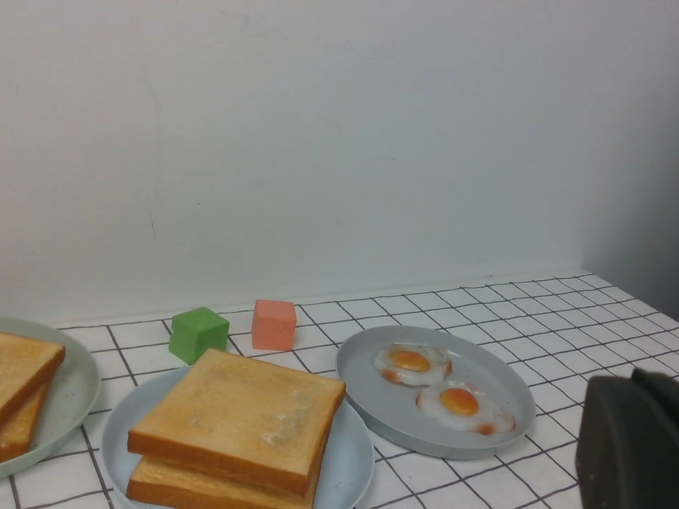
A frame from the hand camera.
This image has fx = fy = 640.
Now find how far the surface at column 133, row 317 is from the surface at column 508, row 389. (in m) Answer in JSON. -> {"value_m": 0.366}
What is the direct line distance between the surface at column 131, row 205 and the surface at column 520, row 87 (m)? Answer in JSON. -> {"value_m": 0.464}
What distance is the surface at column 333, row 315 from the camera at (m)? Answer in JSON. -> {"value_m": 0.708}
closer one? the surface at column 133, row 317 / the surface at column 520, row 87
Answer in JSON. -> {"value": "surface at column 133, row 317"}
